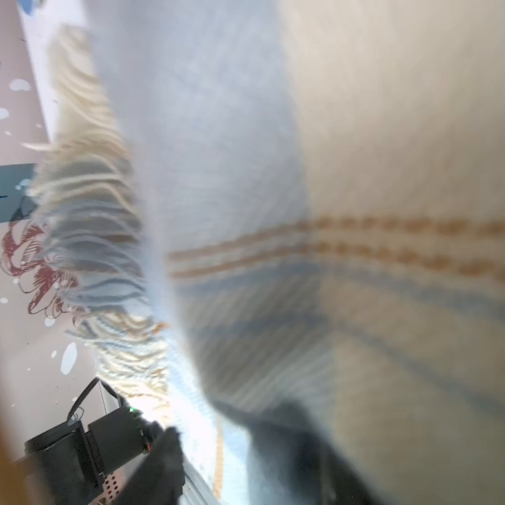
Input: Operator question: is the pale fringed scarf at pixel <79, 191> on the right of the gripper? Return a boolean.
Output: False
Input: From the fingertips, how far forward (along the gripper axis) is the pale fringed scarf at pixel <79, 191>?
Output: About 135 mm.
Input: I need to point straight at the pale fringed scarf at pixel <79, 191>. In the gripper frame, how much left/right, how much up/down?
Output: 112 mm to the left / 41 mm up.
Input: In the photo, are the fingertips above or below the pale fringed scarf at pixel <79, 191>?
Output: Below.
